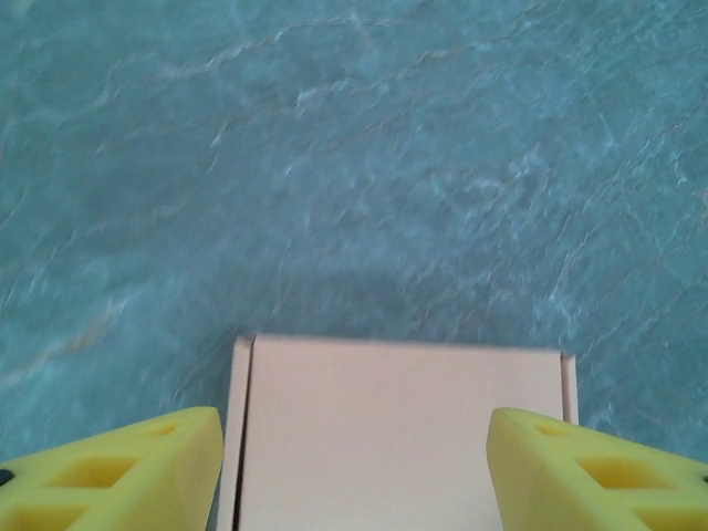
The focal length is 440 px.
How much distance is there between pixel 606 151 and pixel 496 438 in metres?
0.267

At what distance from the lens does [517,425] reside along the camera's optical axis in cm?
8.0

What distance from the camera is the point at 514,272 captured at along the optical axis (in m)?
0.251

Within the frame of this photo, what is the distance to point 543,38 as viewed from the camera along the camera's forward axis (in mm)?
290

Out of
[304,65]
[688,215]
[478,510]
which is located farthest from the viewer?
[688,215]

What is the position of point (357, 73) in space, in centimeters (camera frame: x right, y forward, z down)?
(0.5, 24.7, -11.0)

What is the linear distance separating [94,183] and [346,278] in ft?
0.418

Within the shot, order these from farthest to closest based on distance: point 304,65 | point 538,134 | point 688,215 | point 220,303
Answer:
point 688,215 → point 538,134 → point 304,65 → point 220,303

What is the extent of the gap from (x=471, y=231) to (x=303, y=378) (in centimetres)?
13.4

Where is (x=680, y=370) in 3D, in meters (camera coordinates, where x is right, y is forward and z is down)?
(0.208, 0.270, 0.065)

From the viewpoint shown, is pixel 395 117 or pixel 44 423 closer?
pixel 44 423

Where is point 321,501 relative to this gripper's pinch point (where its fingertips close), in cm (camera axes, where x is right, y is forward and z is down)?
(-1.1, 6.9, 5.4)

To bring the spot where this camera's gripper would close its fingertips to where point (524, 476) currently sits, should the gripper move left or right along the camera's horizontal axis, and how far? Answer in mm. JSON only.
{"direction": "right", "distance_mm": 30}

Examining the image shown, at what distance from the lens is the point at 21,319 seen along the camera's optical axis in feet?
0.601

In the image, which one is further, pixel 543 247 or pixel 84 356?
pixel 543 247

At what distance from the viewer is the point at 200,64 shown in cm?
22.4

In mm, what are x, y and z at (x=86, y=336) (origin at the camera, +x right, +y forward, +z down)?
(-114, 189, 31)

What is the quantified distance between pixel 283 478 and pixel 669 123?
0.342 meters

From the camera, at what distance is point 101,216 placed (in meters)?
0.199

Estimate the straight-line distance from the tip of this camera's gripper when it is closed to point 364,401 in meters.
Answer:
0.083

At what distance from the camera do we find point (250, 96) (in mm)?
228

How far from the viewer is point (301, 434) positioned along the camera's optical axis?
166mm

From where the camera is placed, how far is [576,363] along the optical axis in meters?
0.251

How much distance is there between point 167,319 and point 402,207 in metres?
0.132

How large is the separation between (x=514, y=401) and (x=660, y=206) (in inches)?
7.69

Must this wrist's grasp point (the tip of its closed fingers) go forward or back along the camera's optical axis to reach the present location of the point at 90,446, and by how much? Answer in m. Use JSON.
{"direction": "back", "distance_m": 0.021}

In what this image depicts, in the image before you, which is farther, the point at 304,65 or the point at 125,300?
the point at 304,65
